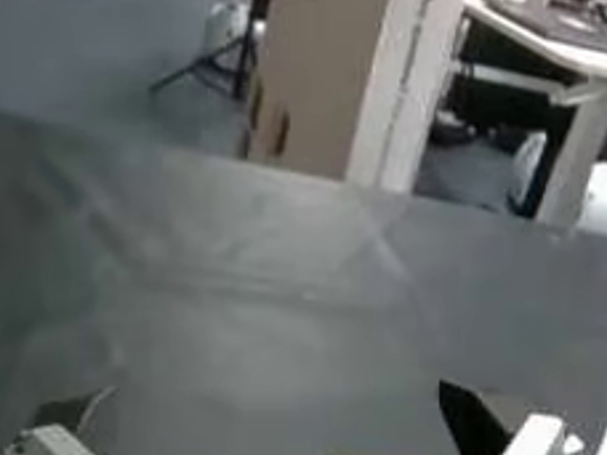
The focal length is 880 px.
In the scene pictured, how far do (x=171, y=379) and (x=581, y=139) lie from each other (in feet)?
4.485

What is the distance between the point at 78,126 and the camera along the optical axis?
112.22 inches

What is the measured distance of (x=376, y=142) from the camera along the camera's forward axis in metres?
1.284

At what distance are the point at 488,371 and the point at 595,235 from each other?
0.265 meters

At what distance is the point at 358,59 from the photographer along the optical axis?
1.285 m

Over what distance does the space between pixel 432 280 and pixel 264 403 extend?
0.185m

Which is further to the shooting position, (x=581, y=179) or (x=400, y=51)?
(x=581, y=179)

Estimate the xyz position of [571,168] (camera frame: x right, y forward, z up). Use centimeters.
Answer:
(48.5, 162.1, 10.8)

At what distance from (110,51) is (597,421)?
138.82 inches

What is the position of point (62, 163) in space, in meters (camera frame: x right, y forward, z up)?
(-0.152, 0.540, 0.040)

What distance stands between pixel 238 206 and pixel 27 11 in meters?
3.750

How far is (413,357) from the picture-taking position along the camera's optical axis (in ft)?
1.444

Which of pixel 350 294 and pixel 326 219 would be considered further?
pixel 326 219

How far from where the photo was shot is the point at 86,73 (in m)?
3.367

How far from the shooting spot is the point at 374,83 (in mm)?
1244

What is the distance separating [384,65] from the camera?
4.052ft

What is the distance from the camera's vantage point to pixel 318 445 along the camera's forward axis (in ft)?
1.178

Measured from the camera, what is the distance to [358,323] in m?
0.459

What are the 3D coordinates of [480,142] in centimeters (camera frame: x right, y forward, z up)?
(75.0, 377.9, 36.6)

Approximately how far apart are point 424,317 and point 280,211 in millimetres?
129

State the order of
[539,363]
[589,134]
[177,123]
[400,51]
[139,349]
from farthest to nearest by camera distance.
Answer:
[177,123]
[589,134]
[400,51]
[539,363]
[139,349]

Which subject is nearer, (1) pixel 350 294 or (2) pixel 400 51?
(1) pixel 350 294

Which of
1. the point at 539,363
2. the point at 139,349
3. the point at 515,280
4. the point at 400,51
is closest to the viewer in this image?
the point at 139,349
